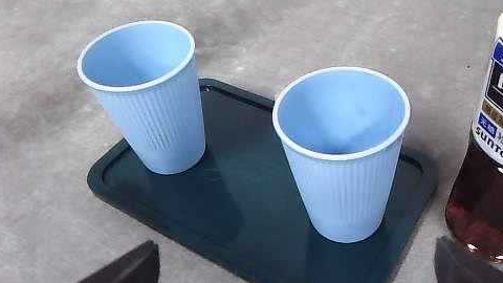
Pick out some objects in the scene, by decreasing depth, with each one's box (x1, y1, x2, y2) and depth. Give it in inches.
light blue cup: [78, 21, 205, 174], 15.1 in
light blue cup: [272, 67, 410, 243], 13.3 in

